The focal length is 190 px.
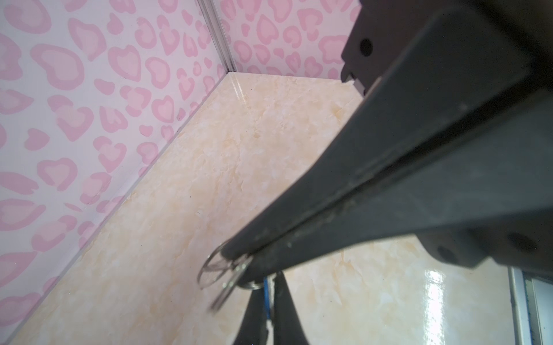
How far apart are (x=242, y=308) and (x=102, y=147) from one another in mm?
447

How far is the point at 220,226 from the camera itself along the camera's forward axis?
1.266 ft

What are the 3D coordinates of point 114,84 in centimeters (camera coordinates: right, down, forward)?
(-35.0, -18.6, 43.9)

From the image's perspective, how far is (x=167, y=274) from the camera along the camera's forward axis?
357mm

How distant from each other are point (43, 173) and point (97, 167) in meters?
0.086

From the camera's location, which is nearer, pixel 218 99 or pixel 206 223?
pixel 206 223

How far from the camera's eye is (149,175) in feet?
1.664

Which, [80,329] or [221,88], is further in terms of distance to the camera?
[221,88]

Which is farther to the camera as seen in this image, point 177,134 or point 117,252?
point 177,134

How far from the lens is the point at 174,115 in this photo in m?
0.587

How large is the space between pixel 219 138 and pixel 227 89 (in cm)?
20.4

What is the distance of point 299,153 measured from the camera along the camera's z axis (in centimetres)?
43.7

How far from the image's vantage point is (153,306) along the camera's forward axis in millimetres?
334

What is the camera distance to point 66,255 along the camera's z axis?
1.409 feet

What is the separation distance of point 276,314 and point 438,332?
0.311 metres

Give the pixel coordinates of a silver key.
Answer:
(228, 285)

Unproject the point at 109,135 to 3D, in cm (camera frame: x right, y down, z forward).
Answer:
(-37.2, -8.1, 45.4)

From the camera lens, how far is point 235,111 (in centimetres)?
56.7
